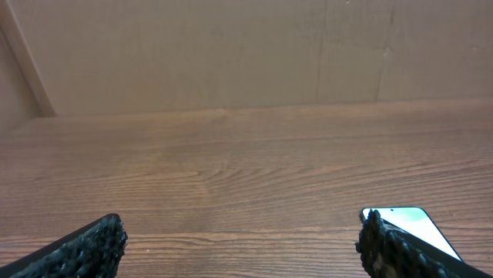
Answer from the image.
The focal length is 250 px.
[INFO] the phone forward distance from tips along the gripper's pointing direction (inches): 5.9
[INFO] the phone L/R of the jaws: right
